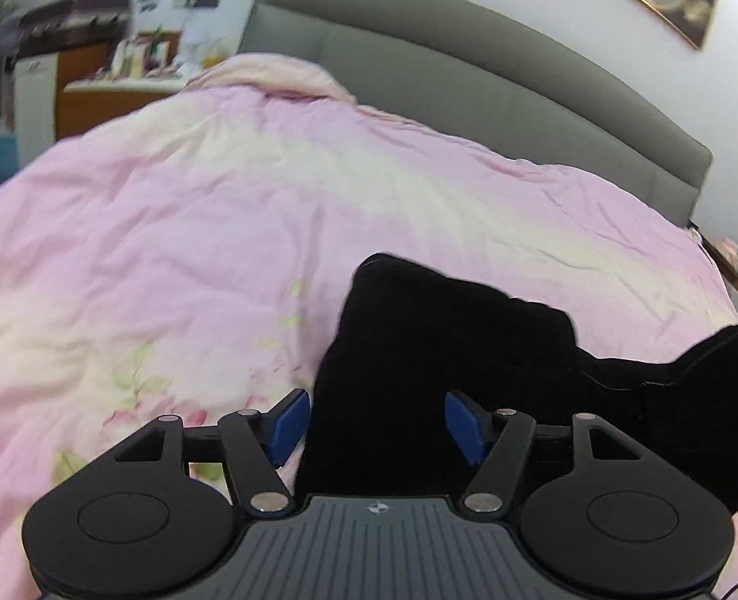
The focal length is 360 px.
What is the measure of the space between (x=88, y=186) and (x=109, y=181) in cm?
2.9

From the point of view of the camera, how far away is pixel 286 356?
0.254 m

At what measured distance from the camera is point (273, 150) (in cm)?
50.3

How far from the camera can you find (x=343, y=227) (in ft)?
1.313

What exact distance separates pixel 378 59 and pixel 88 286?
1007mm

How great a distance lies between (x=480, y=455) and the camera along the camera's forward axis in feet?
0.318

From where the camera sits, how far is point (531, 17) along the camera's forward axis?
90.5 cm

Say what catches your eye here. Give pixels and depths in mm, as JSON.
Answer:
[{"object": "pink bed", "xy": [181, 218], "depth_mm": 330}]

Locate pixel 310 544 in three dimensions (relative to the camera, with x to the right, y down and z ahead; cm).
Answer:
(-1.0, 4.0, 4.9)

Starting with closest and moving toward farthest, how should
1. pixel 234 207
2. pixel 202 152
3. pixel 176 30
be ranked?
pixel 234 207
pixel 202 152
pixel 176 30

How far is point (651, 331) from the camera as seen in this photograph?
1.526ft

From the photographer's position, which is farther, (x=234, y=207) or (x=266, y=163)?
(x=266, y=163)

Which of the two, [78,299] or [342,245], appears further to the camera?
[342,245]

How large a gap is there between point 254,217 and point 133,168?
0.181 m

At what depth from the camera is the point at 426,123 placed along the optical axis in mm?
978

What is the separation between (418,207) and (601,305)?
309 mm

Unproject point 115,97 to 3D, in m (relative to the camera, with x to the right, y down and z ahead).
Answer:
(-0.784, -0.628, 0.794)

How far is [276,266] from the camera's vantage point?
32.2 cm
